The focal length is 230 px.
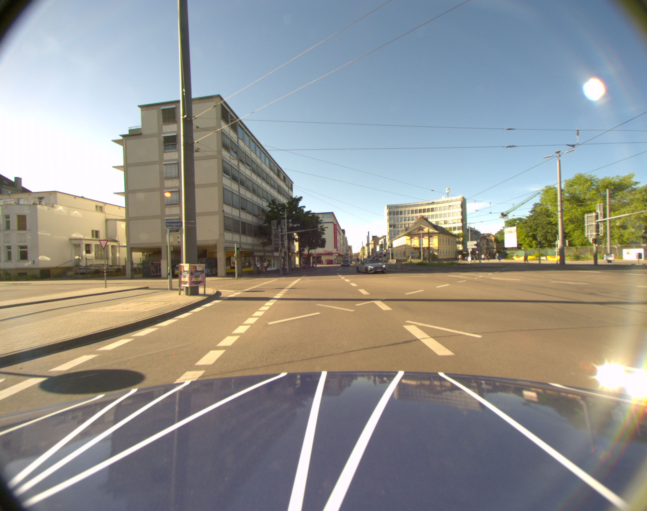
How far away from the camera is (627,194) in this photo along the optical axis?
169 feet

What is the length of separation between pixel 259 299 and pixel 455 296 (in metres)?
7.93

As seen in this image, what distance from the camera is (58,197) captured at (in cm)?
2999

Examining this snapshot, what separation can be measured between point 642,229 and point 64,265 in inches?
4484

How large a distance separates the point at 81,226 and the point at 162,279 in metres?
20.3

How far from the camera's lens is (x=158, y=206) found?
25.5m

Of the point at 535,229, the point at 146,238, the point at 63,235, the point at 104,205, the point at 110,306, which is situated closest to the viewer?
the point at 110,306

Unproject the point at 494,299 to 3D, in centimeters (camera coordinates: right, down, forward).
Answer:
(637, 153, 853)

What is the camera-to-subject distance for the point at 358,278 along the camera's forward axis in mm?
18893

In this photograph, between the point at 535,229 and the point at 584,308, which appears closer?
the point at 584,308

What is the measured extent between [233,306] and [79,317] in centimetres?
397

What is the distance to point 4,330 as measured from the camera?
574 cm

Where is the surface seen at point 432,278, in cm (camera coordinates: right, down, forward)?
(804, 153, 1694)

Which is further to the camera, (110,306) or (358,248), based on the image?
(358,248)

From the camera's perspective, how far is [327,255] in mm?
70222

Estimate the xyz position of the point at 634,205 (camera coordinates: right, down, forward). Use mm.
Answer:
(63991, -10783, 46941)

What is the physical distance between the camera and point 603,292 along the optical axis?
30.9 feet

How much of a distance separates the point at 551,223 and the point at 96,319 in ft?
319

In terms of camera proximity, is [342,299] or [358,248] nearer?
[342,299]

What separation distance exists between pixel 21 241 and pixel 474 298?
46.8m

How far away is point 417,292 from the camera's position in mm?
10437

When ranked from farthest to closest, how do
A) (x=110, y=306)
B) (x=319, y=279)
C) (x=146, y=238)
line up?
(x=146, y=238)
(x=319, y=279)
(x=110, y=306)

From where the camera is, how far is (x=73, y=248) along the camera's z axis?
3126 centimetres
